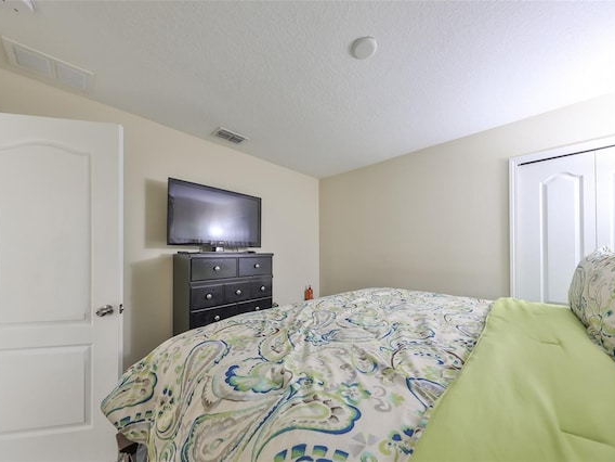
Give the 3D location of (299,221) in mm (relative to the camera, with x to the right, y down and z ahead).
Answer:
(-112, -136, 3616)

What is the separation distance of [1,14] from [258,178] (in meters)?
2.11

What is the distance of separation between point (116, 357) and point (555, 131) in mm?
3585

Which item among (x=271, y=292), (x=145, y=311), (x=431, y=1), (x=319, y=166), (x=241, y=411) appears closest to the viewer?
(x=241, y=411)

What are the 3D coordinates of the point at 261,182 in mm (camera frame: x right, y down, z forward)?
(-582, -618, 3174)

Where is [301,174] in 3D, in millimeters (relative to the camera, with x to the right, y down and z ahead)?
(-81, -846, 3668)

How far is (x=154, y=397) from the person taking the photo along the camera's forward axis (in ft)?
2.68

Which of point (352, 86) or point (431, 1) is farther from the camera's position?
point (352, 86)

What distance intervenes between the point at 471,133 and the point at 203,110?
98.5 inches

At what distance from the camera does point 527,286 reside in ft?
6.82

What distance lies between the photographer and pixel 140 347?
2177 mm

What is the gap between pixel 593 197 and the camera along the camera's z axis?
5.95 ft

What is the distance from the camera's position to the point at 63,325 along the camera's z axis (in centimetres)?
145

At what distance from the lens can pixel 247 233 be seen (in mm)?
2845

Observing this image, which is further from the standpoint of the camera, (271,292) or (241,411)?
(271,292)

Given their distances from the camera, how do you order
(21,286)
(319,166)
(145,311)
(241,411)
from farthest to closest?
(319,166)
(145,311)
(21,286)
(241,411)

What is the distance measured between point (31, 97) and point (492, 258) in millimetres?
3890

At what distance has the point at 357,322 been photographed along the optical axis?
113 cm

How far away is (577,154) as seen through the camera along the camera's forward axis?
1889 millimetres

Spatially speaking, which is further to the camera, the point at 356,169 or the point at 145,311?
the point at 356,169

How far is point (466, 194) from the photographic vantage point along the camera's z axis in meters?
2.43

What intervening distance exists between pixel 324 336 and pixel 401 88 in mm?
1753

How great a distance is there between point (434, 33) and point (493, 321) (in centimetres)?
148
